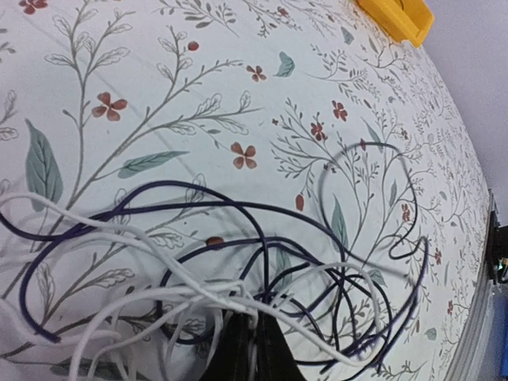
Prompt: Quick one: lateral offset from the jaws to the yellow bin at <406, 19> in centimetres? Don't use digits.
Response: Twenty-two centimetres to the right.

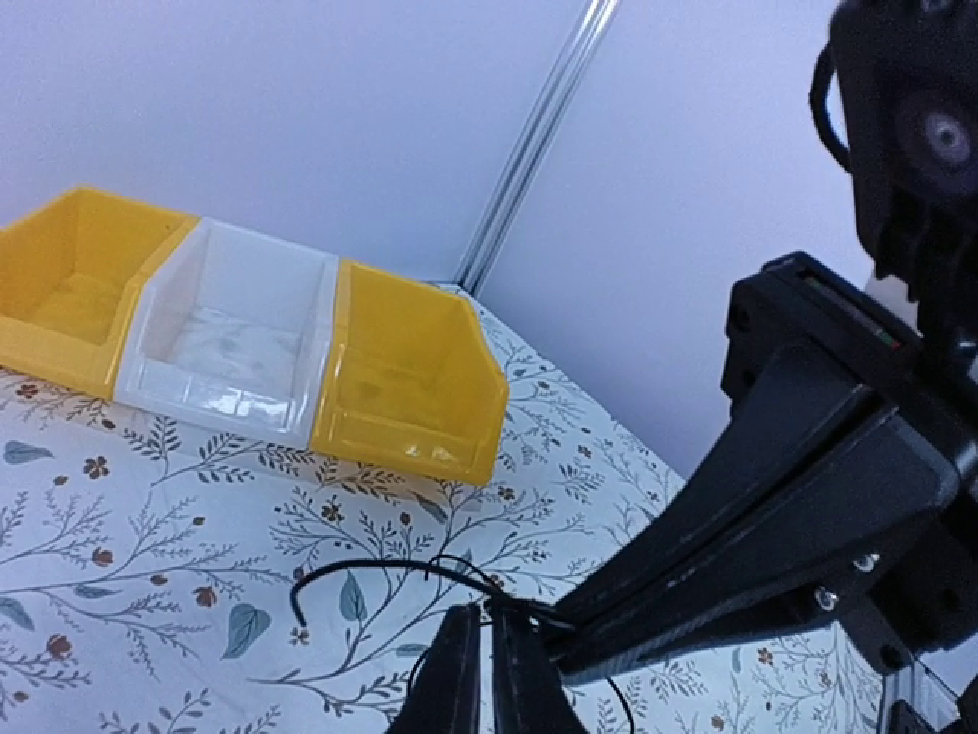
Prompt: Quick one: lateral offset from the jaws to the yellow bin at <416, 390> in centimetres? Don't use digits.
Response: Six centimetres to the left.

